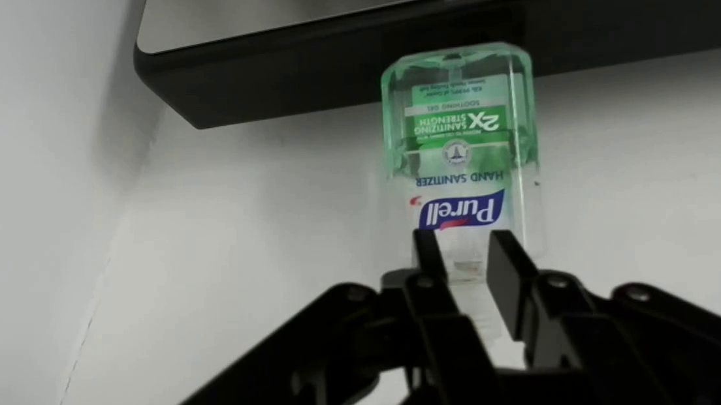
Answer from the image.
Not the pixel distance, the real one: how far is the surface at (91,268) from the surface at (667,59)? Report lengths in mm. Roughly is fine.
403

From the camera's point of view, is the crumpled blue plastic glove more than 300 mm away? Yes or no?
not in this picture

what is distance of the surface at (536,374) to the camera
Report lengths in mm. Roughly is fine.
94

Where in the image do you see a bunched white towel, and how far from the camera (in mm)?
not in frame

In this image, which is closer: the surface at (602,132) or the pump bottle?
pump bottle

